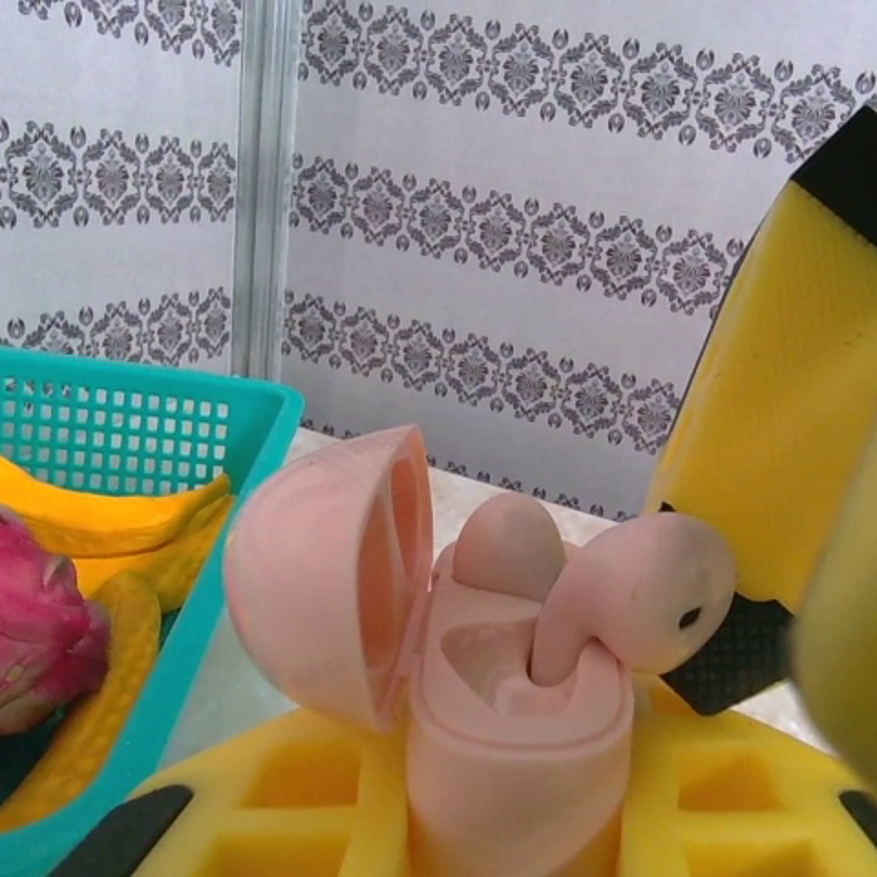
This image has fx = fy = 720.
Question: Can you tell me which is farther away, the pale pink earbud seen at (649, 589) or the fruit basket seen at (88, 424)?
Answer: I'd go with the fruit basket.

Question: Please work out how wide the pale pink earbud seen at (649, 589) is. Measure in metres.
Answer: I'd put it at 0.014 metres.

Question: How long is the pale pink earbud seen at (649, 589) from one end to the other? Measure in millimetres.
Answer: I make the pale pink earbud seen at (649, 589) about 20 millimetres.

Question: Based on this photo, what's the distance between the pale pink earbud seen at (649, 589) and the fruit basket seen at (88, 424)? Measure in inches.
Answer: Straight line: 18.7 inches.

